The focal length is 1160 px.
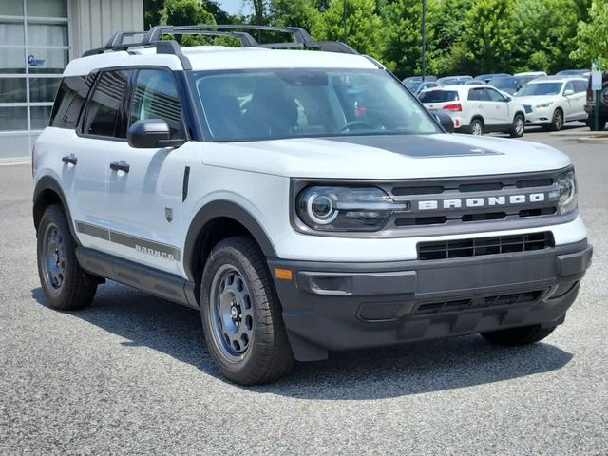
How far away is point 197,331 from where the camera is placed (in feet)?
24.7

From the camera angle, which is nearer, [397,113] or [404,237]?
[404,237]

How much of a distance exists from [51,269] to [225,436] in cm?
374

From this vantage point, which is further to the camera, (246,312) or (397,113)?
(397,113)

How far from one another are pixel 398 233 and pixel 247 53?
84.4 inches

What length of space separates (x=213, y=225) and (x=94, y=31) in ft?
67.4

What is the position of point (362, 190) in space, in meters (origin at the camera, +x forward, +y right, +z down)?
(5.54, 0.28, -0.18)

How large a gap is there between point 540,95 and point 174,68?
99.0ft

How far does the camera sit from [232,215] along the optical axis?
19.6 ft

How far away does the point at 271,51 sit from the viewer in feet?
23.9

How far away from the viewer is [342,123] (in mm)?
6918

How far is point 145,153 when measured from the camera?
6980 millimetres

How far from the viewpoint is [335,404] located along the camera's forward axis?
5656 mm

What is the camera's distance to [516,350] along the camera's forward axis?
6.75 metres

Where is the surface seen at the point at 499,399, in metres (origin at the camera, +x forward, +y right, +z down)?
(5.65, 0.95, 0.84)

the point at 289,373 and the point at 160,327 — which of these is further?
the point at 160,327

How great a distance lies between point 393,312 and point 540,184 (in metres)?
1.10

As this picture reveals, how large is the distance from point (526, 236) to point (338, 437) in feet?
4.99

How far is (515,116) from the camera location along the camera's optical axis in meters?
33.4

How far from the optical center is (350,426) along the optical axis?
525 centimetres

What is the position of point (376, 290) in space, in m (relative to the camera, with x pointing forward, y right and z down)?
(5.46, 0.34, 0.29)
